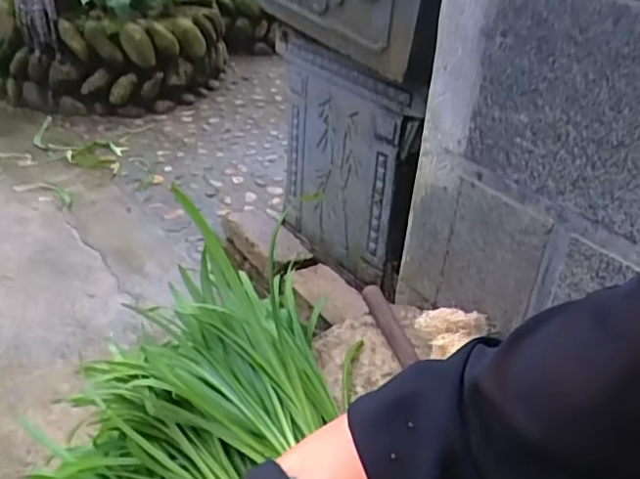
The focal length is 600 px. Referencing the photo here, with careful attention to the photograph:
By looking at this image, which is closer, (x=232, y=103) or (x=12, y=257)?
(x=12, y=257)

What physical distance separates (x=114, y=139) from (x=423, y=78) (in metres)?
1.38

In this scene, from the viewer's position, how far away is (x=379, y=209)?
1115mm

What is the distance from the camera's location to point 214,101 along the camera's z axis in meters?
2.50

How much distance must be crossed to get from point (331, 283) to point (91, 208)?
32.99 inches

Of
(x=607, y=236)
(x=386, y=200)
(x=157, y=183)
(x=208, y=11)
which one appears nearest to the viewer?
(x=607, y=236)

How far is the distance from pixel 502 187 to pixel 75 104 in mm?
1849

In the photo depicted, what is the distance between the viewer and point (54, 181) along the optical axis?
68.88 inches

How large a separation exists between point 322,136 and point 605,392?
0.99 meters

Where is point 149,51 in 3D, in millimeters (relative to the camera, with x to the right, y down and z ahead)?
(-621, -685, 2187)

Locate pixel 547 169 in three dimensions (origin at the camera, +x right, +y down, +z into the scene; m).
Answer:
(0.246, -0.076, 0.650)

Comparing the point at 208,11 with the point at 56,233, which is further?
the point at 208,11

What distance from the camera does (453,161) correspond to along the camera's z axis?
2.472 ft

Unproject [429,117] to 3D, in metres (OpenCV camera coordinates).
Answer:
(0.138, -0.154, 0.761)

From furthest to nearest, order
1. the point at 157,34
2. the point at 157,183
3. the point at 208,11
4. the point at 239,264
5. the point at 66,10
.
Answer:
the point at 208,11 > the point at 157,34 > the point at 66,10 > the point at 157,183 > the point at 239,264

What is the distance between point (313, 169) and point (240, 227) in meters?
0.20

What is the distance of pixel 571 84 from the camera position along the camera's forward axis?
23.67 inches

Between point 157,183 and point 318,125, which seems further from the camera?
point 157,183

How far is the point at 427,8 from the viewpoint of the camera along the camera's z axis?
0.87m

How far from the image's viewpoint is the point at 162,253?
4.817ft

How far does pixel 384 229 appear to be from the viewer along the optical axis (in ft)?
3.64

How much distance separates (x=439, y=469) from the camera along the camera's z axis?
33.2 cm

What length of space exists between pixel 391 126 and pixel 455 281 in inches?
13.66
